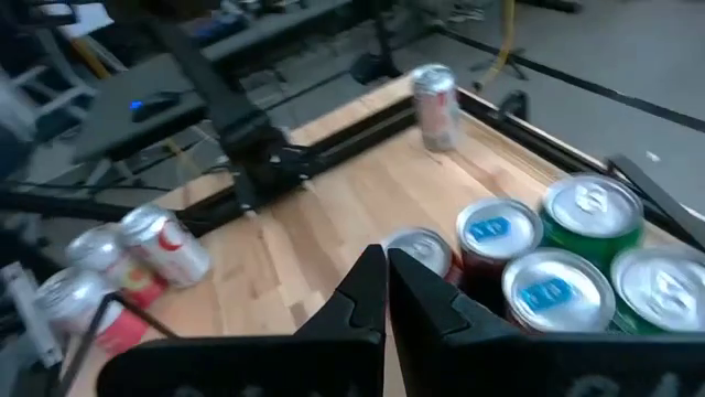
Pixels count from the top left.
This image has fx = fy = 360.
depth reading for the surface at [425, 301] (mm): 70
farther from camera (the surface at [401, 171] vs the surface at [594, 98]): surface at [594, 98]
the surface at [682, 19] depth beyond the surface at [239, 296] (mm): 1763
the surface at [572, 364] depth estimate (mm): 35
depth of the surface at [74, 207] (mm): 502
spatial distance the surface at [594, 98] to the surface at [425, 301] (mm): 2344
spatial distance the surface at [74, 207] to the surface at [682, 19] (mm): 3229
